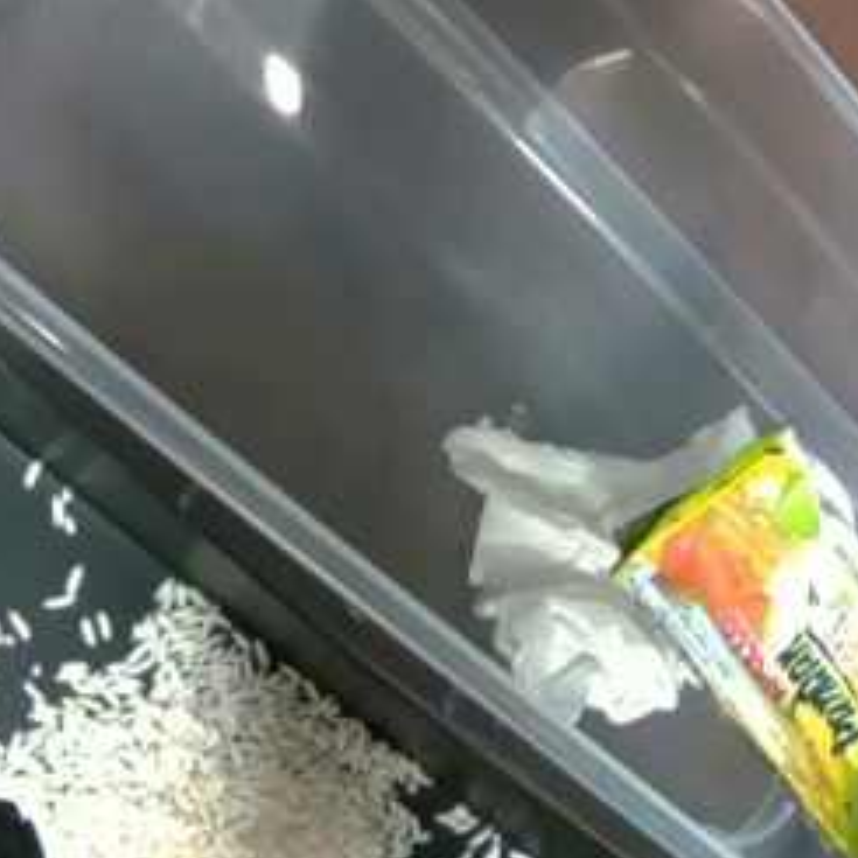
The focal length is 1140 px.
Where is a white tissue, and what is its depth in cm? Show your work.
Pixel: (590, 656)
Edges: (601, 457), (615, 719)
Apparent span = √((615 − 601)² + (719 − 457)²) = 262 px
Physical span ≈ 6.4 cm
Distance from the camera = focal length × physical span ÷ apparent span = 1140 × 6.4 ÷ 262 = 27.8 cm
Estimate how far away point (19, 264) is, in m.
0.244
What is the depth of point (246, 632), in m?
0.267
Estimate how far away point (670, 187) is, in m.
0.297
